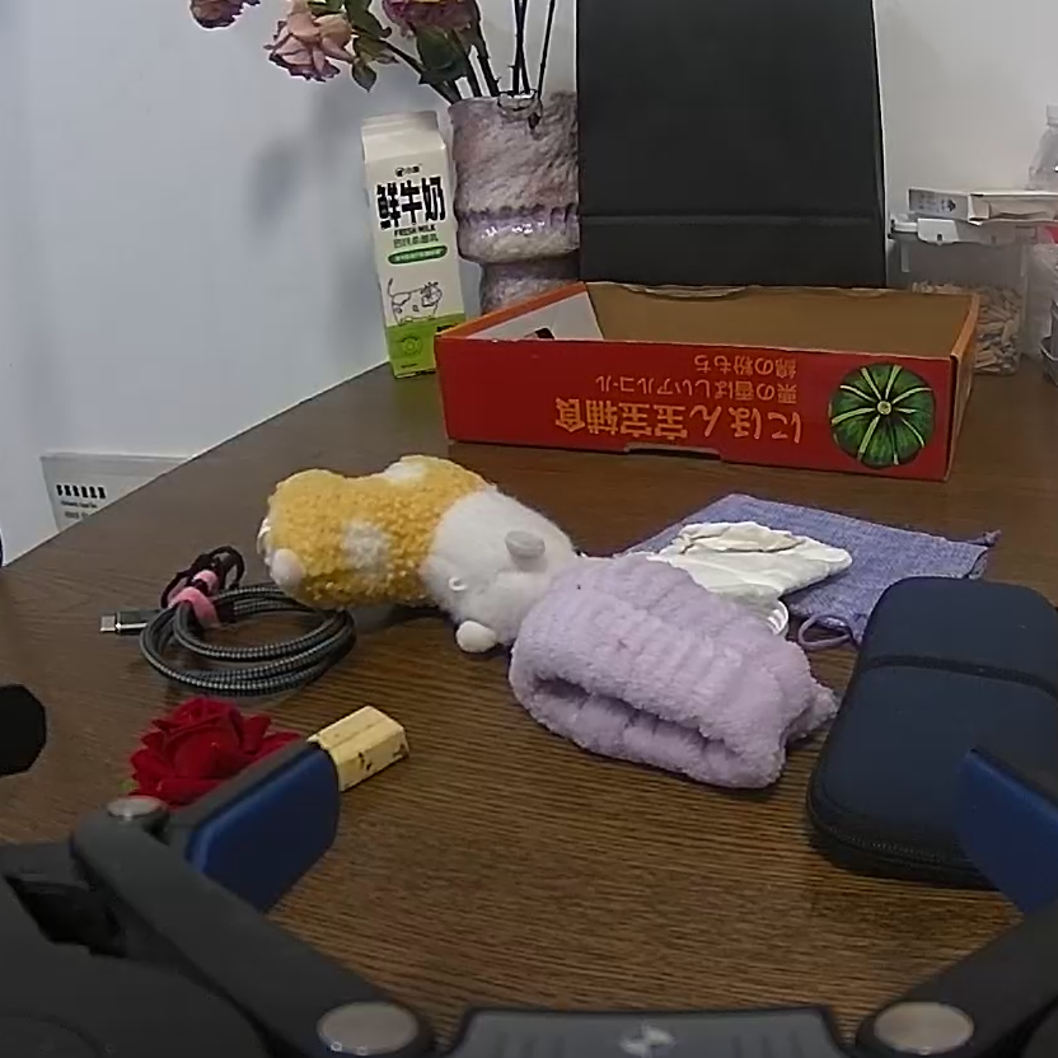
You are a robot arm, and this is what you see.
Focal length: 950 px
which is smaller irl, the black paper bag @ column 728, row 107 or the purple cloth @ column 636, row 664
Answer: the purple cloth
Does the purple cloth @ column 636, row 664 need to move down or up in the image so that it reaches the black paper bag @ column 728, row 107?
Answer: up
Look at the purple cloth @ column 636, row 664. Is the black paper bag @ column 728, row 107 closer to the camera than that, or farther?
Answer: farther
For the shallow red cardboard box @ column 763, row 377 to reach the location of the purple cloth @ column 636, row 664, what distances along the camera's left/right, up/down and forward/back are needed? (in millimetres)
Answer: left by 65 mm / down by 122 mm / back by 237 mm
